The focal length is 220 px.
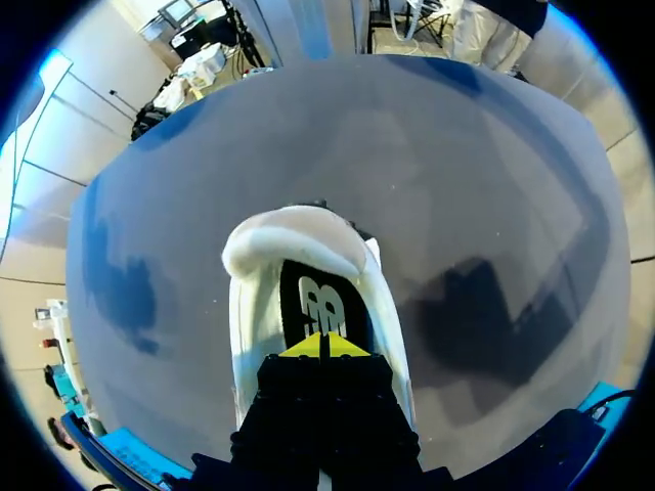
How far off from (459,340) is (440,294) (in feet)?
0.163

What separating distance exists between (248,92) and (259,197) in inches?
6.92

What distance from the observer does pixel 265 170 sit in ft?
0.668

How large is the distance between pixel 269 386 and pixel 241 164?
0.704ft

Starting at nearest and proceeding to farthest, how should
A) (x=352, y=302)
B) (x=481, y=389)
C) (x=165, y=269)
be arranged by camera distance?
(x=352, y=302) < (x=481, y=389) < (x=165, y=269)

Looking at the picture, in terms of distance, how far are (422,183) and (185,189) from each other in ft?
0.864

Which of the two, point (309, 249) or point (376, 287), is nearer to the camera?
point (309, 249)

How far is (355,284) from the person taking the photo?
8.8cm

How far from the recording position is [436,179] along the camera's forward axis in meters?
0.179

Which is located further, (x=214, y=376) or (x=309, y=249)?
(x=214, y=376)

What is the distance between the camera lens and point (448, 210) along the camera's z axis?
0.570ft

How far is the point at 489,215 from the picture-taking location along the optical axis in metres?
0.167

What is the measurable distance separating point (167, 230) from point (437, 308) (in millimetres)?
305

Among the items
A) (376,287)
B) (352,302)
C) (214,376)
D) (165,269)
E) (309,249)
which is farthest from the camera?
(165,269)

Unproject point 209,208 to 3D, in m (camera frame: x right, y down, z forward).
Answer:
(-0.126, -0.046, 0.208)

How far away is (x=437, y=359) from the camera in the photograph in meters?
0.158

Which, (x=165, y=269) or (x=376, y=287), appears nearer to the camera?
(x=376, y=287)

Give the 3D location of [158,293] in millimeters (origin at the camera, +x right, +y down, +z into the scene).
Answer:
(-209, 53, 207)

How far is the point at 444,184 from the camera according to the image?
0.580 feet

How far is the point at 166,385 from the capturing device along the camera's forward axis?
0.192 meters

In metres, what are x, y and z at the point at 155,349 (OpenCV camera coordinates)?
(-0.228, 0.132, 0.200)

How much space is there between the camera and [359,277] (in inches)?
3.31

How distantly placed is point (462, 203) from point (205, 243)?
0.855 ft
